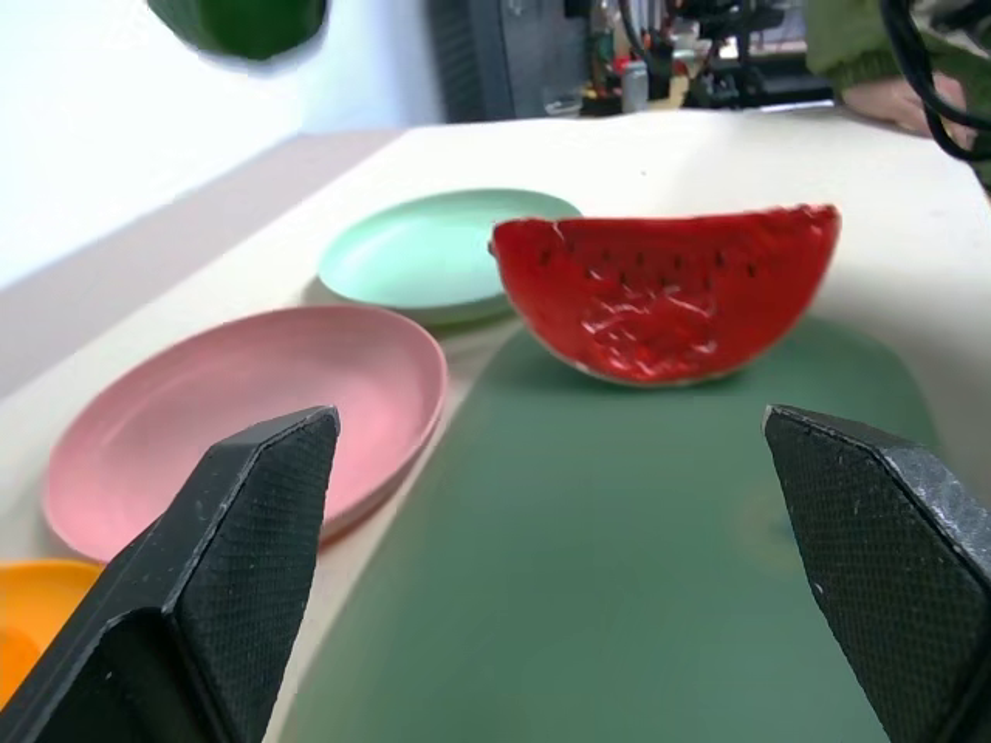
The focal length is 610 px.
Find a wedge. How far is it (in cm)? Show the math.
Pixel: (666, 291)
Edge pixels: (514, 306), (816, 290)
Apparent size = √((816 − 514)² + (306 − 290)²) = 302 px
Real size ≈ 13.7 cm
Depth = focal length × real size / apparent size = 610 × 13.7 / 302 = 27.7 cm
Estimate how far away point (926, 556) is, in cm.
6.4
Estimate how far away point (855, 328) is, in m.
0.32
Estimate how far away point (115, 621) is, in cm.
5.4
